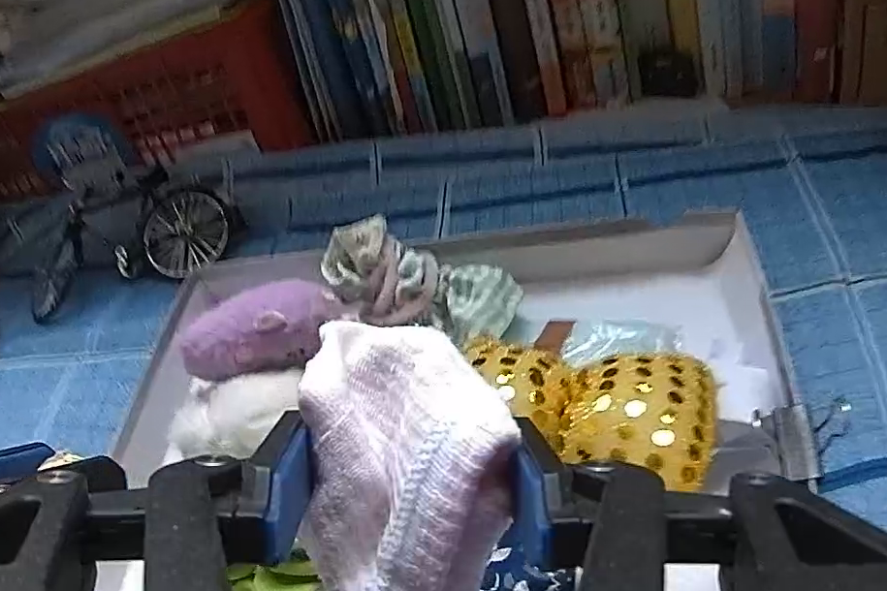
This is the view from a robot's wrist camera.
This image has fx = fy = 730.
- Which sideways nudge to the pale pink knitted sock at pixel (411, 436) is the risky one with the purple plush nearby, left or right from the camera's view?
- Left.
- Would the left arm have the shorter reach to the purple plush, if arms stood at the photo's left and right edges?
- Yes.
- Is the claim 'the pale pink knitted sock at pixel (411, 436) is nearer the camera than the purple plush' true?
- Yes.
